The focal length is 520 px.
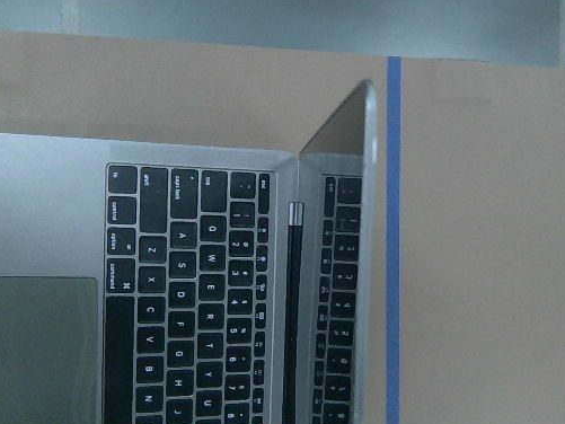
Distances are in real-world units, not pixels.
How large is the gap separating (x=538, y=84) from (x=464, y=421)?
0.867 ft

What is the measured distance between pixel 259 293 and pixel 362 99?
0.183 m

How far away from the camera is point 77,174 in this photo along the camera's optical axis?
0.329 meters

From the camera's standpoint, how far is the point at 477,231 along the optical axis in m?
0.391

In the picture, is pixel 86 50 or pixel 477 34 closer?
pixel 86 50

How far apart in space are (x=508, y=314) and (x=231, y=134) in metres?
0.249

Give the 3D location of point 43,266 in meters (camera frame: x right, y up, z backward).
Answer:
(-0.147, -0.034, -0.325)

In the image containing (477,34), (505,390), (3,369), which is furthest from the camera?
(477,34)

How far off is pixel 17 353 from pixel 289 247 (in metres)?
0.181

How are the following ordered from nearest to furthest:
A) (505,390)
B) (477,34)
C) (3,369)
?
1. (3,369)
2. (505,390)
3. (477,34)

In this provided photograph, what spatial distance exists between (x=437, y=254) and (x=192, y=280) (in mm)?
180

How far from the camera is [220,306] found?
344mm

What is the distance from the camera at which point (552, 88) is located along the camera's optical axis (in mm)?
399

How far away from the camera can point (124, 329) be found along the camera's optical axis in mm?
333

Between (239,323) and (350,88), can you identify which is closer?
(239,323)

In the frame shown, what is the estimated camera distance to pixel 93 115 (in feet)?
1.117

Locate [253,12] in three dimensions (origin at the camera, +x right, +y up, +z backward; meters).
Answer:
(-0.067, 0.457, -1.227)

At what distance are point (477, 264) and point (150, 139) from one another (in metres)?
0.253

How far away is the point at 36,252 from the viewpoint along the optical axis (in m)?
0.324

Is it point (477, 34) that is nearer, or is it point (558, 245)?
point (558, 245)

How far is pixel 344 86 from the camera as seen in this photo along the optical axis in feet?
1.215

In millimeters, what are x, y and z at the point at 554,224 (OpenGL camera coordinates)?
(212, -10, -402)

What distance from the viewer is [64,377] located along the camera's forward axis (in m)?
0.327
